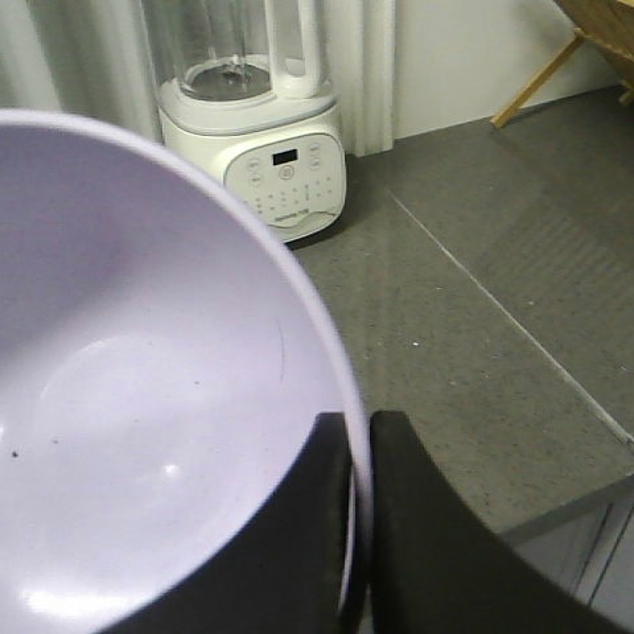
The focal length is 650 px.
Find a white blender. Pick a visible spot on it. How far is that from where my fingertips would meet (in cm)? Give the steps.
Where the fingertips would meet: at (361, 459), depth: about 12.0 cm
White blender: at (247, 102), depth: about 74.8 cm
Forward = object depth - fingertip depth = 74.8 - 12.0 = 62.8 cm
Right of the fingertips: about -12.9 cm
Down from the fingertips: about -25.1 cm
Straight-line distance = sqrt(forward^2 + right^2 + down^2) = sqrt(62.8^2 + (-12.9)^2 + (-25.1)^2) = 68.8 cm
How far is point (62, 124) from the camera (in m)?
0.125
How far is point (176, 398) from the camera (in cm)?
17.1
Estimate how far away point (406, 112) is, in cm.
103.5
